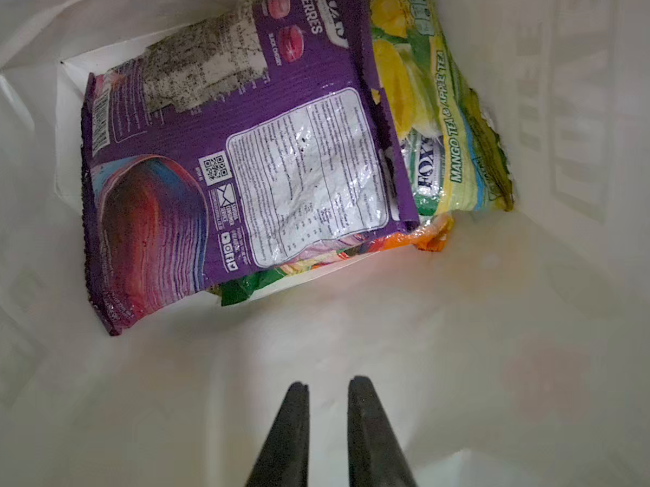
(1) From the wrist camera, does the purple snack packet at (241, 171) show up left or right of the gripper? Format: JSON
Solution: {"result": "left"}
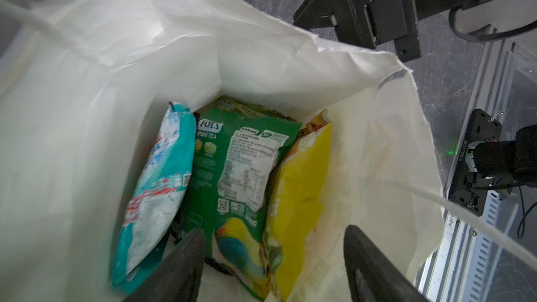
(2) From the wrist camera, does the green packet at (245, 135) show up left or right of the gripper? Format: JSON
Solution: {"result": "left"}
